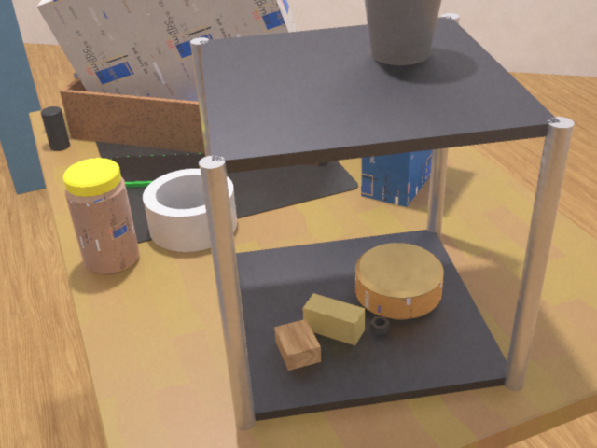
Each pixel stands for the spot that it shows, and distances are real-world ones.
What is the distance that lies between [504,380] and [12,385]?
1.48 metres

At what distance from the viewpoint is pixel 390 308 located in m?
0.67

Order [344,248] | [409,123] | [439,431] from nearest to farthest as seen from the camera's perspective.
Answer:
[409,123] → [439,431] → [344,248]

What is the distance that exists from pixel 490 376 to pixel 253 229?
1.094 ft

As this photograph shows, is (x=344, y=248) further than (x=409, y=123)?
Yes

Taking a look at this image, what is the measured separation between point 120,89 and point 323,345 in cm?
54.6

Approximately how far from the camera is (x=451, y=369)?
2.053 feet

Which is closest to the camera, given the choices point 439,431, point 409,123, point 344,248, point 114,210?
point 409,123

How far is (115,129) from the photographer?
39.90 inches

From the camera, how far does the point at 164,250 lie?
0.81m

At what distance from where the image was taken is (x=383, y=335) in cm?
66.4

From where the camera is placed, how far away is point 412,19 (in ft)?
1.80

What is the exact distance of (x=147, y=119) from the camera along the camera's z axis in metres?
0.99

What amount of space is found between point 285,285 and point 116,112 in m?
0.42

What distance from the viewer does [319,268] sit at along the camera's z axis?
752mm

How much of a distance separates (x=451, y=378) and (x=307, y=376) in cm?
12.5

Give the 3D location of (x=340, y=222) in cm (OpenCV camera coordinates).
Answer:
(4.9, -0.2, 83.8)

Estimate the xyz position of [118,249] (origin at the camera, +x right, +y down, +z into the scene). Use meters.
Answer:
(-0.192, 0.027, 0.756)

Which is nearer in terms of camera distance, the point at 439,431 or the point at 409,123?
the point at 409,123

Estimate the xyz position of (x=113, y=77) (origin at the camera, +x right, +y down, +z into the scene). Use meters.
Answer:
(-0.262, -0.208, 1.003)

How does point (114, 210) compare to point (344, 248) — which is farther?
point (344, 248)

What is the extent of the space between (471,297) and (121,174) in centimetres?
48.6

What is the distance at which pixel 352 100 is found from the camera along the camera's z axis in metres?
0.52
